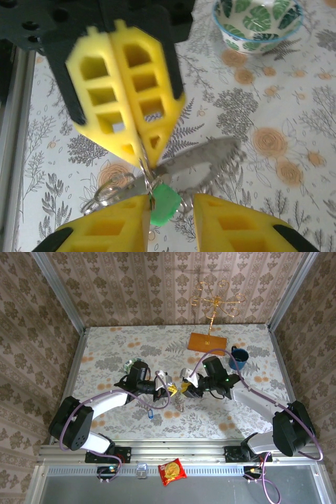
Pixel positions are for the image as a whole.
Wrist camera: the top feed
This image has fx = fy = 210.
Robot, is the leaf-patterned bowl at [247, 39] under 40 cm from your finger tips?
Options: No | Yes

Yes

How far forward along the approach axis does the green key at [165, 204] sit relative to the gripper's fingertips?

0.5 in

